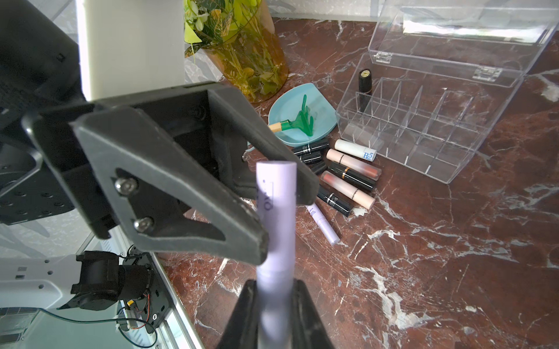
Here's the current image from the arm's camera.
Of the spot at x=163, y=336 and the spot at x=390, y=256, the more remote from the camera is the spot at x=163, y=336.
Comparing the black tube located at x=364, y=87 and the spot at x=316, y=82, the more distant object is the spot at x=316, y=82.
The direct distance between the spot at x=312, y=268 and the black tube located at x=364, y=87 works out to 28.8 centimeters.
